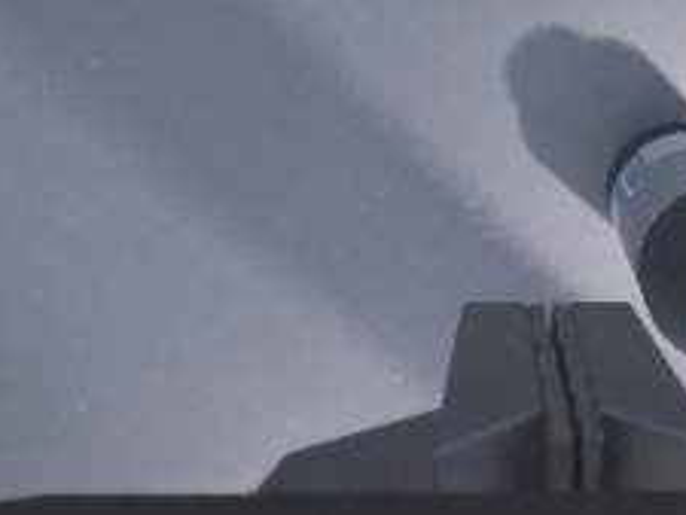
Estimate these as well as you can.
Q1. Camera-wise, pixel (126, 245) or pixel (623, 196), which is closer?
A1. pixel (623, 196)

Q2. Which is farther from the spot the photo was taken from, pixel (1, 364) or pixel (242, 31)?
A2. pixel (1, 364)

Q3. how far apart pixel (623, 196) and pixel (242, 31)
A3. 5.5 in

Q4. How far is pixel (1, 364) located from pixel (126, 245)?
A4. 3.0 in

